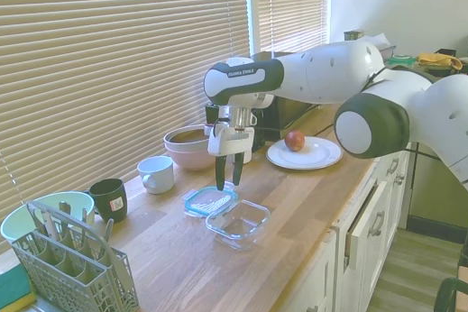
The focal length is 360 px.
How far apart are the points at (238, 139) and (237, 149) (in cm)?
2.7
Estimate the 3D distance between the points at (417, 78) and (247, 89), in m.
0.32
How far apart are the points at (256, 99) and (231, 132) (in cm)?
13.0
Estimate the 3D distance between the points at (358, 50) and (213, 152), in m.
0.45
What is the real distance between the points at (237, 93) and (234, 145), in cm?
23.1
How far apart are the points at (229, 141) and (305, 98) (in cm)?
30.6
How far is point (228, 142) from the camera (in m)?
0.94
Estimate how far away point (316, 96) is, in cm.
66.8
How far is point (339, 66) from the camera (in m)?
0.60
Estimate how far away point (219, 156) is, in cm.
93.6
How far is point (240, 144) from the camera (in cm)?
99.7
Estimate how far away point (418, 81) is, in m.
0.58
